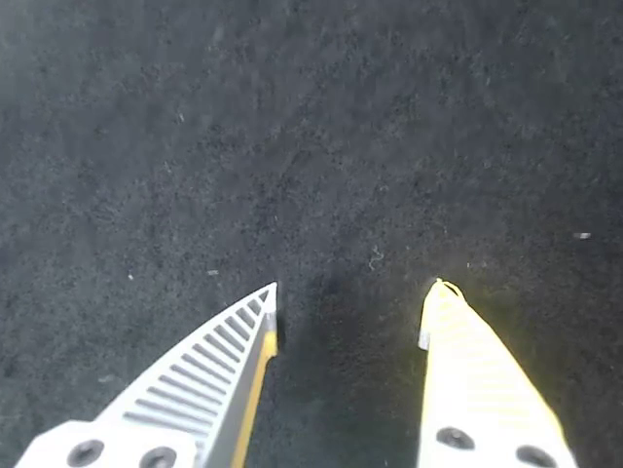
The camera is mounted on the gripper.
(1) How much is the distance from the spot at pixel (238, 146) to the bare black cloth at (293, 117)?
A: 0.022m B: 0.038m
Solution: A
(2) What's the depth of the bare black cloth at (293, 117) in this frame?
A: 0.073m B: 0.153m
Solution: B
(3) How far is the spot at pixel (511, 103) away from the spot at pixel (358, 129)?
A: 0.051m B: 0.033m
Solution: A
